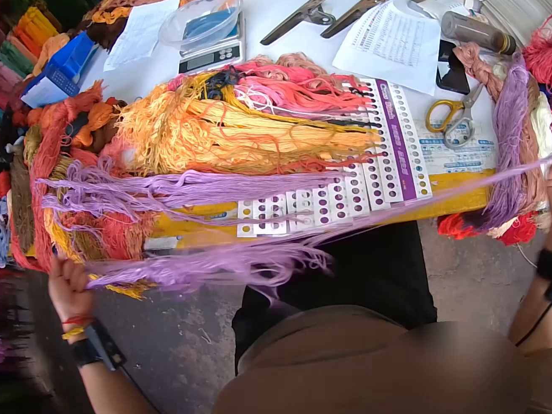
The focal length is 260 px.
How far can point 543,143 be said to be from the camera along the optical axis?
0.962 feet

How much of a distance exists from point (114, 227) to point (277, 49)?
47.4 centimetres

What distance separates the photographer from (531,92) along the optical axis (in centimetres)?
29.5

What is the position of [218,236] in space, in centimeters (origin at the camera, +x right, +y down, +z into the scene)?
(-9.1, 4.5, 39.6)

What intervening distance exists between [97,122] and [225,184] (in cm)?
32.6

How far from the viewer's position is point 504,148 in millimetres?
320

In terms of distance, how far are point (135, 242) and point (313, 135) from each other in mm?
350

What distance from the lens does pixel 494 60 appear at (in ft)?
1.324

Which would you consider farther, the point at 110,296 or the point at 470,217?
the point at 110,296

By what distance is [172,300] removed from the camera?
1.054m

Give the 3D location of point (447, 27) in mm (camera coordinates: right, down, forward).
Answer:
(384, -429, 397)

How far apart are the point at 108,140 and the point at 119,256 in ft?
0.822

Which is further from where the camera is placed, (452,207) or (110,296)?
(110,296)

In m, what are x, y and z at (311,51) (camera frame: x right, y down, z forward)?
(0.064, -0.327, 0.470)

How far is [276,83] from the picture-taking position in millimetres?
415

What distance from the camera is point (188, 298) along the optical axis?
1.042 m

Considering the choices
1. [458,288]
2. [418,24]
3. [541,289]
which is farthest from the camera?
[458,288]

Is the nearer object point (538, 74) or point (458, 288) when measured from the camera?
point (538, 74)

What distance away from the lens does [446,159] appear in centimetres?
37.0

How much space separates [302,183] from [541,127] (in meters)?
0.510

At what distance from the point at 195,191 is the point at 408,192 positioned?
0.341m

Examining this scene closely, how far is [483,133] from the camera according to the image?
1.203ft

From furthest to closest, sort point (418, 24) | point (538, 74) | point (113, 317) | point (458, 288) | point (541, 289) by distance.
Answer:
point (113, 317), point (458, 288), point (418, 24), point (538, 74), point (541, 289)
